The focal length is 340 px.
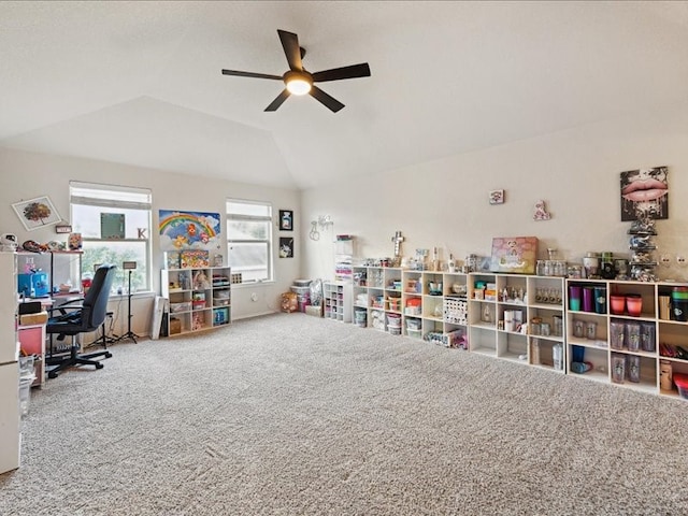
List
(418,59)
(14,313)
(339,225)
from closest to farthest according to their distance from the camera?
(14,313), (418,59), (339,225)

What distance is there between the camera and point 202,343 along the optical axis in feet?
15.8

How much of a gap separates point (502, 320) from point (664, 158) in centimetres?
229

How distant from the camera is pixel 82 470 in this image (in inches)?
81.7

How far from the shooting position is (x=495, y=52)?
10.0 feet

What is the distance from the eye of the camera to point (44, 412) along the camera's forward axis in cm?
281

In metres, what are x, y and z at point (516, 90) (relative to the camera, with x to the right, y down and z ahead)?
(1.80, -1.74, 3.49)

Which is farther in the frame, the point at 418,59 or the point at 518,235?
the point at 518,235

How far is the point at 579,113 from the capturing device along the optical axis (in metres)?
3.58

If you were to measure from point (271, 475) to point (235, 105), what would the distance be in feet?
13.9

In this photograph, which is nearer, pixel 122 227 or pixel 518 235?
pixel 518 235

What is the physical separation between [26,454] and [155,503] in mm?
1209

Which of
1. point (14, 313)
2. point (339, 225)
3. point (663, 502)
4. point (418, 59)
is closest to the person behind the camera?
point (663, 502)

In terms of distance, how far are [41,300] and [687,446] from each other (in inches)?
235

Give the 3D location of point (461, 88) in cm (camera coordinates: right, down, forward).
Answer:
(127, -182, 361)

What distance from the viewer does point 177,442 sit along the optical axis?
2.36 metres

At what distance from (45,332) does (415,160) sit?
5081 mm

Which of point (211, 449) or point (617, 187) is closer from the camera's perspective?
point (211, 449)

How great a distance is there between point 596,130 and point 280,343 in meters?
4.62

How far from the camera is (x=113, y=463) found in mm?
2135

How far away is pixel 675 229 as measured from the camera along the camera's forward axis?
3.22 m

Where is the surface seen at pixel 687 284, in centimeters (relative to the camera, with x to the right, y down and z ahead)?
(303, 23, 296)

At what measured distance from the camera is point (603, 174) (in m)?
3.61
